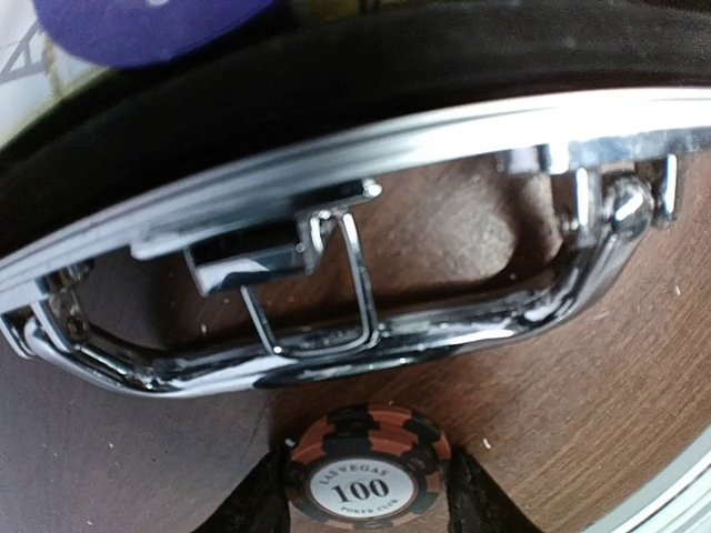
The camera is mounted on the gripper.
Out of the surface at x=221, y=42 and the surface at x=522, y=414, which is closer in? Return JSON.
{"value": "surface at x=221, y=42"}
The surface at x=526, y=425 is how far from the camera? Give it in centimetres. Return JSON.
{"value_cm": 8.7}
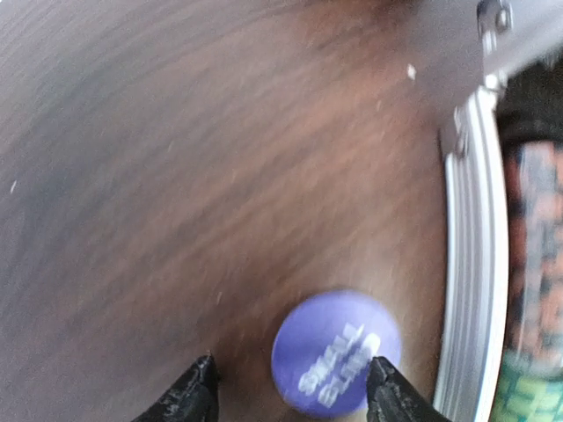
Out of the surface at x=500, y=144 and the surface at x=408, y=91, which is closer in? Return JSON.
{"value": "surface at x=500, y=144"}
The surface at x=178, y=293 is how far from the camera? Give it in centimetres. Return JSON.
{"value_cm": 10.0}
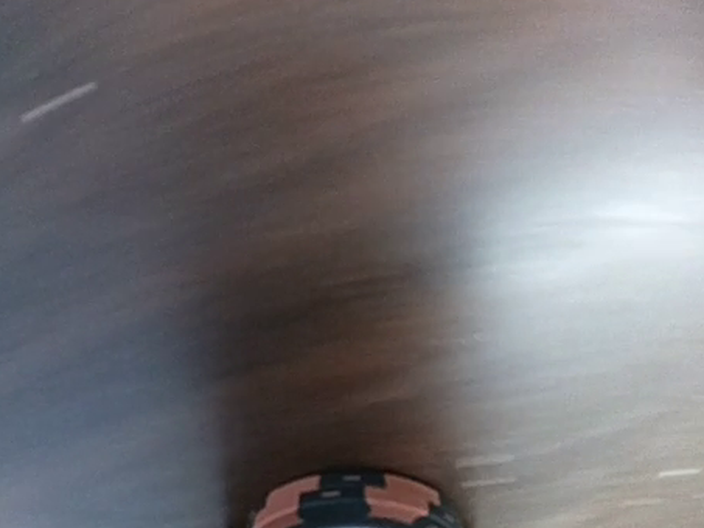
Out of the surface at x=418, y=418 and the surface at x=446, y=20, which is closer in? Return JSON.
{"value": "surface at x=446, y=20"}
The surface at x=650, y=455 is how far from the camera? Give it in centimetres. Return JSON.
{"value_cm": 8.0}
